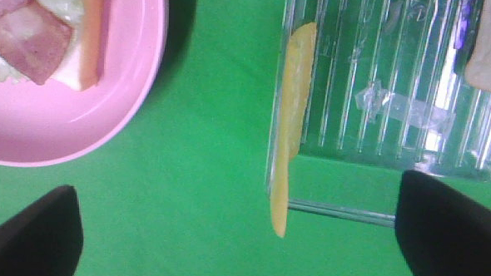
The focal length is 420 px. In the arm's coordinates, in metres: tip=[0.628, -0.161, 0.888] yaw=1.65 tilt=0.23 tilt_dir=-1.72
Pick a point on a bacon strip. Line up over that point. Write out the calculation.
Bacon strip: at (29, 36)
Going straight down, the gripper lands at: (277, 86)
Gap right in the picture ≈ -0.136 m
Gap up in the picture ≈ 0.027 m
Picture right, in the arm's axes = (cos(yaw), sin(yaw)) = (cos(1.65), sin(1.65)) = (-0.079, 0.997)
Picture up, in the arm's axes = (-sin(yaw), cos(yaw)) = (-0.997, -0.079)
Move = gap right × picture right + gap up × picture up = -0.136 × (-0.079, 0.997) + 0.027 × (-0.997, -0.079) = (-0.016, -0.138) m
New position = tip + move = (0.628, -0.161) + (-0.016, -0.138) = (0.612, -0.299) m
Distance to move = √((-0.016)² + (-0.138)²) = 0.139 m
Lined up to begin with (within 0.02 m)? 0.139 ≥ 0.02, so no
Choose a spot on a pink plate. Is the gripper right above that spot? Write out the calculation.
Pink plate: at (26, 124)
Going straight down, the gripper lands at: (277, 86)
Gap right in the picture ≈ -0.160 m
Gap up in the picture ≈ -0.033 m
Picture right, in the arm's axes = (cos(yaw), sin(yaw)) = (cos(1.65), sin(1.65)) = (-0.079, 0.997)
Picture up, in the arm's axes = (-sin(yaw), cos(yaw)) = (-0.997, -0.079)
Move = gap right × picture right + gap up × picture up = -0.160 × (-0.079, 0.997) + (-0.033) × (-0.997, -0.079) = (0.046, -0.157) m
New position = tip + move = (0.628, -0.161) + (0.046, -0.157) = (0.674, -0.318) m
Distance to move = √(0.046² + (-0.157)²) = 0.164 m
Lined up (within 0.02 m)? 0.164 ≥ 0.02, so no
